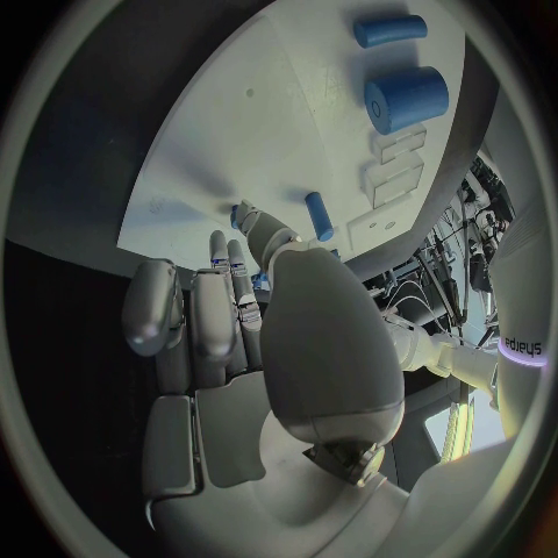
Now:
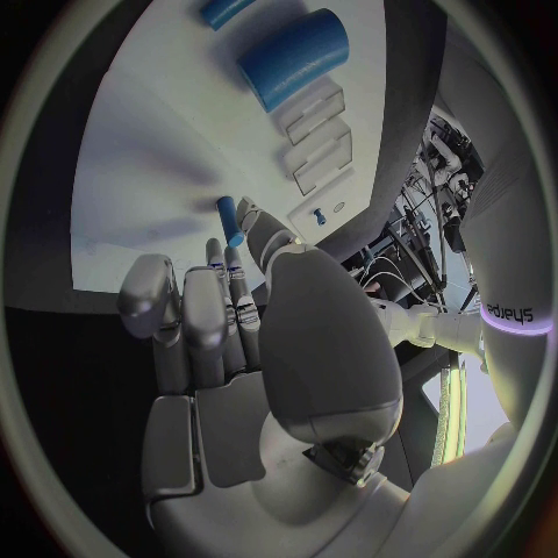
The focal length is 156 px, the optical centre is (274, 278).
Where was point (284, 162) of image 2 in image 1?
[366, 175]
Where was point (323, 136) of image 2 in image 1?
[403, 163]
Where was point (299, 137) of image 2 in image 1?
[387, 159]
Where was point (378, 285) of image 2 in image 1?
[397, 309]
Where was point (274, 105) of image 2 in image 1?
[391, 131]
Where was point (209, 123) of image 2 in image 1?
[324, 120]
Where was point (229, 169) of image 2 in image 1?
[323, 167]
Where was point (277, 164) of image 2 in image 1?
[359, 175]
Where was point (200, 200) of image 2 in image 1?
[287, 188]
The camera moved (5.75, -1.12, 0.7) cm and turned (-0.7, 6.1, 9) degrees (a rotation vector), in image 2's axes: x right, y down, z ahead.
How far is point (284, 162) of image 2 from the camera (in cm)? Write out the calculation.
Match in image 1: (366, 175)
Lens distortion: too large to triangulate
Depth by eye ~ 13.9 cm
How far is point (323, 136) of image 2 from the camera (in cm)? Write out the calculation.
Match in image 1: (403, 163)
Lens distortion: too large to triangulate
Depth by eye ~ 11.3 cm
